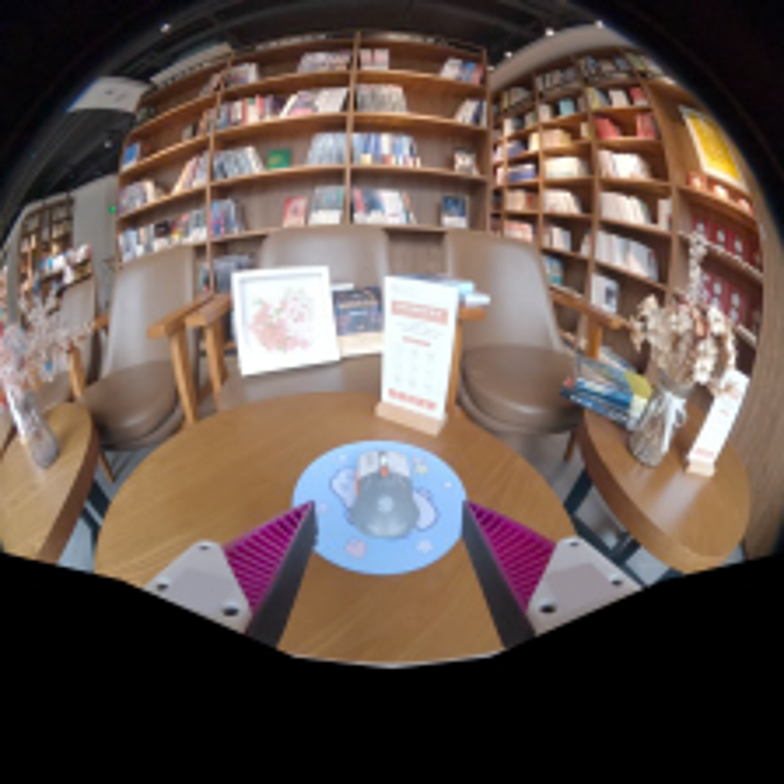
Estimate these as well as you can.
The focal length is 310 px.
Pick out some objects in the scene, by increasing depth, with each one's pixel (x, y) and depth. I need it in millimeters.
round blue mouse pad: [341, 484], 353 mm
white sign with wooden base: [418, 348], 414 mm
book: [628, 390], 498 mm
book: [586, 400], 517 mm
white framed picture: [281, 316], 792 mm
book: [358, 313], 904 mm
brown leather chair: [351, 253], 933 mm
brown leather chair: [516, 362], 933 mm
book: [278, 159], 1425 mm
book: [327, 204], 1504 mm
book: [295, 208], 1656 mm
book: [453, 208], 1702 mm
book: [603, 292], 1848 mm

